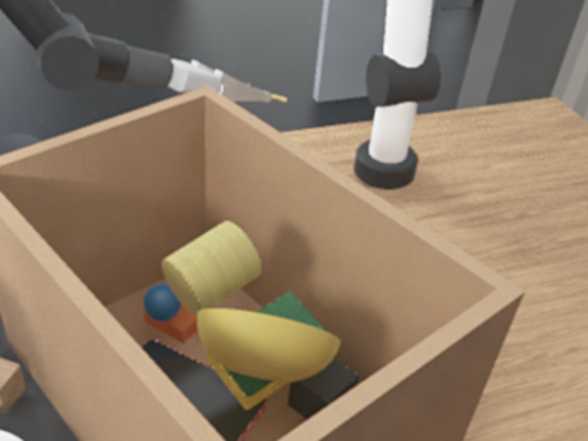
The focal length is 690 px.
farthest of the spot at (352, 221) and the spot at (373, 85)	The spot at (373, 85).
depth reading for the cylinder @ (211, 268)	0.560 m.
the bowl @ (265, 345) distance to camera	0.510 m.
camera range to the ball @ (161, 303)	0.693 m.
sensor-to-spot at (250, 132) distance	0.666 m.
